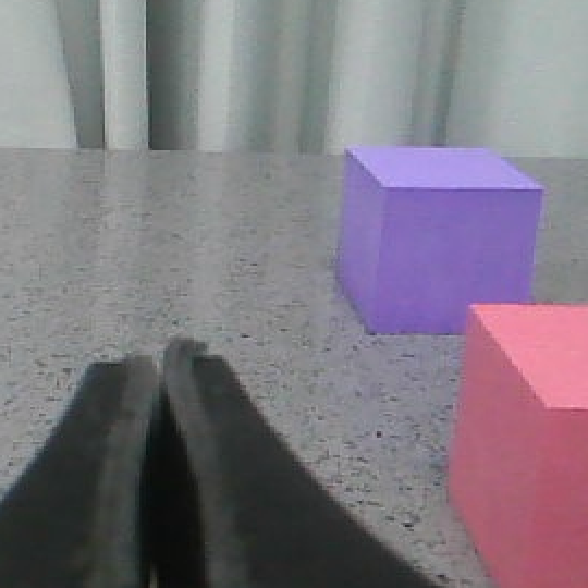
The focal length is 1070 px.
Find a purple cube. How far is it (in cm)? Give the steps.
Pixel: (441, 223)
Endpoints: (340, 239), (534, 242)
Size in the image = sqrt((534 - 340)^2 + (242 - 239)^2) = 194 px
True size: about 7.7 cm
Depth = focal length * true size / size in the image = 1070 * 7.7 / 194 = 42.5 cm
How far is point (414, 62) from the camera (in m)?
0.675
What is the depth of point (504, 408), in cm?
26.5
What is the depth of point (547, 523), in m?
0.247
